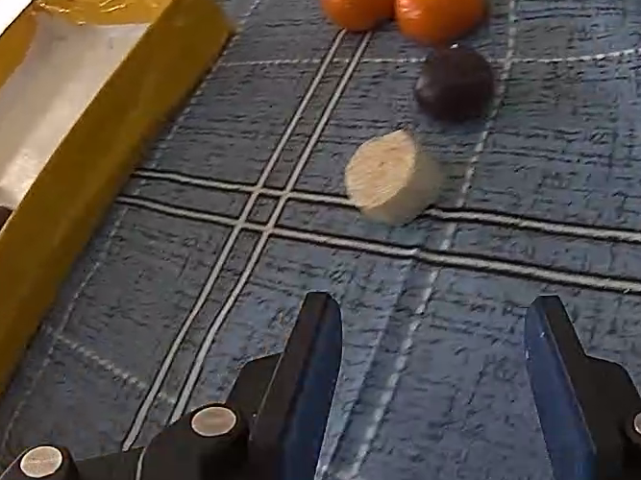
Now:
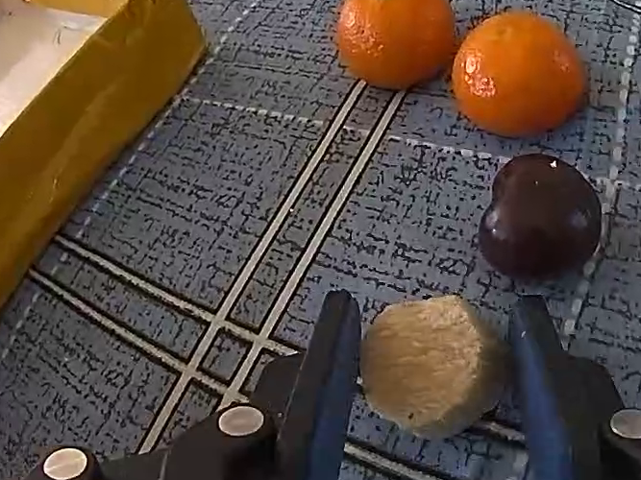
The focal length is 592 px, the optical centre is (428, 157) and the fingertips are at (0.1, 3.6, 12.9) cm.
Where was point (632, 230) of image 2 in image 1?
[522, 86]
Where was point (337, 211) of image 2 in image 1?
[331, 110]
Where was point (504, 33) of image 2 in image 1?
out of view
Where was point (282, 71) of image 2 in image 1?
[288, 34]
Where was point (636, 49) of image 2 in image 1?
out of view
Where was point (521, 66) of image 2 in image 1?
out of view
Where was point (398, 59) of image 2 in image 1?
[363, 8]
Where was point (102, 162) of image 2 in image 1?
[163, 117]
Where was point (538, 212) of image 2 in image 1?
[449, 77]
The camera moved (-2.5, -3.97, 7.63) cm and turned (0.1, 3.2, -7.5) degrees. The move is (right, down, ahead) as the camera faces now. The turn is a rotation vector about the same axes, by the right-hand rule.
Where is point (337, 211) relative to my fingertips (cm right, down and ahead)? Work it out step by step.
Match in image 1: (331, 110)
Lens distortion: small
Corrected for the turn = (331, 110) rotated by (-0.1, -3.2, 7.5) degrees = (304, 96)
Parallax in y = 96 - 211 = -115 px
Pixels from centre = 96 - 157 = -61 px
Depth = (focal length * move down - pixels from centre * move ahead) / parallax = (592 * (-3.97) - (-61) * 7.63) / (-115) = (-2350.24 - (-465.43)) / (-115) = -1884.81 / (-115) = 16.4 cm
Right of the camera = (x - centre x) * depth / focal length = (337 - 428) * 16.4 / 592 = -2.5 cm
Down from the camera = (y - centre y) * depth / focal length = (211 - 157) * 16.4 / 592 = 1.5 cm
Offset = (right, down, depth) - fingertips = (-2.5, 1.5, 16.4) - (0.1, 3.6, 12.9) = (-2.6, -2.1, 3.5) cm
Between the fingers? no
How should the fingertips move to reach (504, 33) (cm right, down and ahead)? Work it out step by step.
Match in image 1: out of view, so can't triangulate
Estimated depth ≈ 15.1 cm
Right of the camera = (x - centre x) * depth / focal length = (504 - 428) * 15.1 / 592 = 1.9 cm
Down from the camera = (y - centre y) * depth / focal length = (33 - 157) * 15.1 / 592 = -3.2 cm
Offset = (right, down, depth) - fingertips = (1.9, -3.2, 15.1) - (0.1, 3.6, 12.9) = (1.8, -6.8, 2.2) cm
Between the fingers? no
